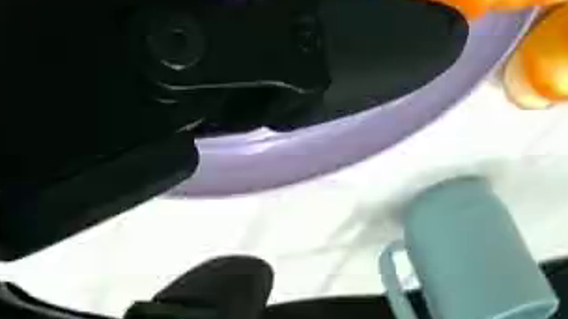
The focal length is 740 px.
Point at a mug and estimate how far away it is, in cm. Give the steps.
Location: (482, 284)
Edges: (393, 309), (519, 236)
Apparent size = √((519 − 393)² + (309 − 236)²) = 146 px
Actual size ≈ 9.3 cm
Depth = focal length × actual size ÷ apparent size = 740 × 9.3 ÷ 146 = 47.1 cm
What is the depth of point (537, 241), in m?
0.66
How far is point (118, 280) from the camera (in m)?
0.44
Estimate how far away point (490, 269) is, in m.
0.45
